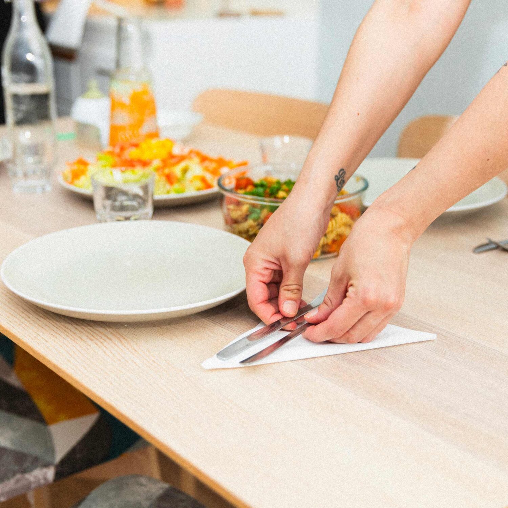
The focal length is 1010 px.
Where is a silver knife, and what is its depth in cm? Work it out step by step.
Pixel: (266, 331)
Endpoints: (218, 357), (325, 293)
Size in the image = sqrt((325 - 218)^2 + (357 - 293)^2) = 125 px
Real size: about 12.7 cm
Depth = focal length * real size / size in the image = 1010 * 12.7 / 125 = 102.6 cm
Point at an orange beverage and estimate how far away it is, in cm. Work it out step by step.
Pixel: (131, 90)
Endpoints: (130, 19), (132, 140)
Size in the image = sqrt((132 - 130)^2 + (140 - 19)^2) = 121 px
Real size: about 19.8 cm
Depth = focal length * real size / size in the image = 1010 * 19.8 / 121 = 165.3 cm
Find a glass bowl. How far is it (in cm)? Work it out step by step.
Pixel: (263, 208)
Endpoints: (223, 198), (359, 215)
Size in the image = sqrt((359 - 223)^2 + (215 - 198)^2) = 137 px
Real size: about 16.8 cm
Depth = focal length * real size / size in the image = 1010 * 16.8 / 137 = 123.9 cm
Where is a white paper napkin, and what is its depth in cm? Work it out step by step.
Pixel: (319, 349)
Endpoints: (203, 361), (435, 335)
Size in the image = sqrt((435 - 203)^2 + (361 - 335)^2) = 233 px
Real size: about 23.8 cm
Depth = focal length * real size / size in the image = 1010 * 23.8 / 233 = 103.2 cm
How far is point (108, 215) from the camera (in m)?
1.318
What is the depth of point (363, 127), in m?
1.192
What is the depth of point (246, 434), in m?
0.912
